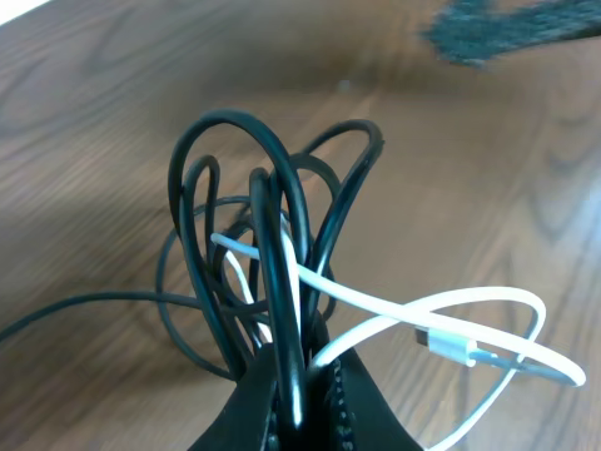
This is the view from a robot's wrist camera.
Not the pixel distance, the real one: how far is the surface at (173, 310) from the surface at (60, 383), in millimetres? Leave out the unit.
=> 81
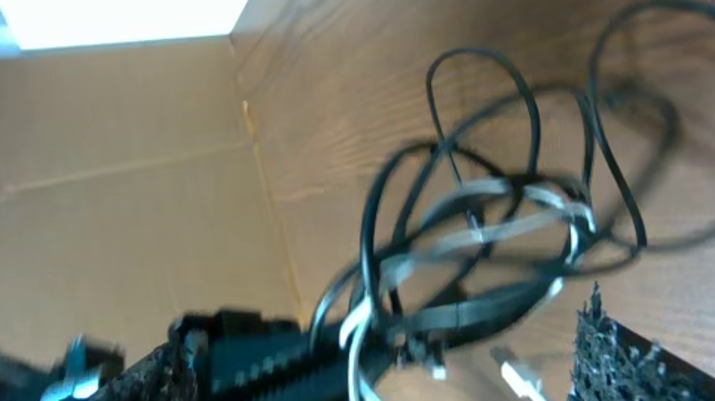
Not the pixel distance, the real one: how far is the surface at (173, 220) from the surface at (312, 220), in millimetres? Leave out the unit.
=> 274
